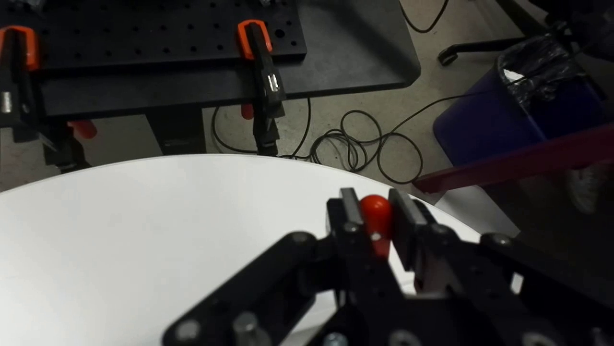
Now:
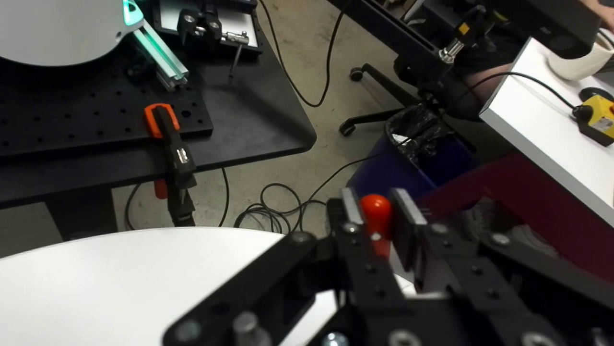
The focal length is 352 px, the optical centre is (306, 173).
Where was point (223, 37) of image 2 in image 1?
out of view
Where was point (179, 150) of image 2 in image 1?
[270, 76]
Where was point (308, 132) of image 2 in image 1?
[411, 66]
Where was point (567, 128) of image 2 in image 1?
out of view
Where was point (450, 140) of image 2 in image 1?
[577, 83]
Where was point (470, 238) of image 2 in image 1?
[569, 196]
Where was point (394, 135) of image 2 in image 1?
[506, 71]
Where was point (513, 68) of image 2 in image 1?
out of view
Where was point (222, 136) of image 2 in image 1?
[315, 62]
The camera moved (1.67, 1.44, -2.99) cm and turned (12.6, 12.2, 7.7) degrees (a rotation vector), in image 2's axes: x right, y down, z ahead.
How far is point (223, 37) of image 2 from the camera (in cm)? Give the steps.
Same point in image 1: out of view, so can't triangulate
Depth by eye ≈ 45.7 cm
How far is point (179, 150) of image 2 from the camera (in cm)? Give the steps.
Same point in image 1: (270, 76)
Lens distortion: small
Without the rotation = (270, 76) rotated by (-12.6, -12.2, -7.7) degrees = (186, 164)
Disparity in y = 164 - 150 = 14 px
Pixels from centre = 164 - 173 = -9 px
Depth = (focal length * move down - pixels from centre * move ahead) / disparity = (352 * 1.44 - (-9) * (-2.99)) / 14 = (506.88 - 26.91) / 14 = 479.97 / 14 = 34.3 cm
